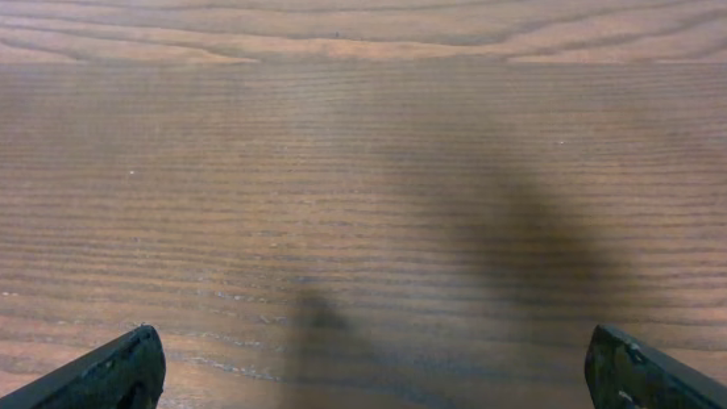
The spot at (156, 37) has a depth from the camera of 260 millimetres.
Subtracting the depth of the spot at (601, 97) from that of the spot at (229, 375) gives -60 millimetres.
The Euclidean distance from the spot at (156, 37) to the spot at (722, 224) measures 307 millimetres.
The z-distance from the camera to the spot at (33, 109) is 233 millimetres.
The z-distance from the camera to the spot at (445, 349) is 151 millimetres.
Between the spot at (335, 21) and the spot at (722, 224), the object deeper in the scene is the spot at (335, 21).
